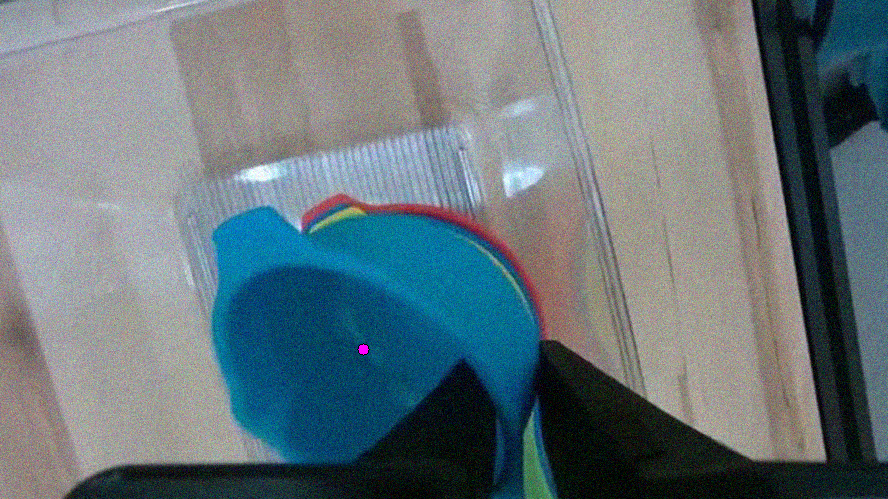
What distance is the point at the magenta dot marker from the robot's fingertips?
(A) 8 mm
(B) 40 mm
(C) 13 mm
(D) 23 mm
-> B
